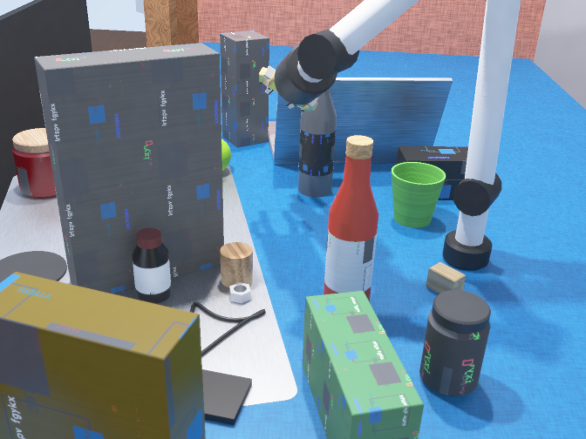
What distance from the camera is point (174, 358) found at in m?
0.47

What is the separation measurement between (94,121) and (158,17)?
219.2 centimetres

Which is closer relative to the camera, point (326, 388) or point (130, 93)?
point (326, 388)

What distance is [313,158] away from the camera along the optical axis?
108.1 centimetres

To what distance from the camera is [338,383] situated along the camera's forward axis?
58.0cm

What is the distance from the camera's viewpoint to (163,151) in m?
0.80

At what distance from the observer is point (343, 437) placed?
22.79 inches

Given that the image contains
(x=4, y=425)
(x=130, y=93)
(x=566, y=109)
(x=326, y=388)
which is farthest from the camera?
(x=566, y=109)

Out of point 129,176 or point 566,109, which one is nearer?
point 129,176

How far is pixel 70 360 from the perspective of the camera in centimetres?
48.2

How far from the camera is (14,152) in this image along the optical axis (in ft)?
3.44

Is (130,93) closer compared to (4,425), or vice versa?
(4,425)

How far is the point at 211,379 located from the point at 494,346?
0.34m

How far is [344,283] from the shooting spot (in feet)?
2.58

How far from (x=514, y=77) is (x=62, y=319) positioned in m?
1.64

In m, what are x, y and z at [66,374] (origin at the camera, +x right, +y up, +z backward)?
(-0.168, -0.115, -0.490)

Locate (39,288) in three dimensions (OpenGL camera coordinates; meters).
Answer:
(-0.199, -0.055, -0.519)

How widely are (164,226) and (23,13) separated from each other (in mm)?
1037

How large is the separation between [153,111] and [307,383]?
0.36m

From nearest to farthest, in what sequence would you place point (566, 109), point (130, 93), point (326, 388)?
1. point (326, 388)
2. point (130, 93)
3. point (566, 109)

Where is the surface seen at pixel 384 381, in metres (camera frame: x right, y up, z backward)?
(0.082, -0.146, -0.580)

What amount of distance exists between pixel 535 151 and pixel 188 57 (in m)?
0.85

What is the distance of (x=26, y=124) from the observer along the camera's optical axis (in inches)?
64.80
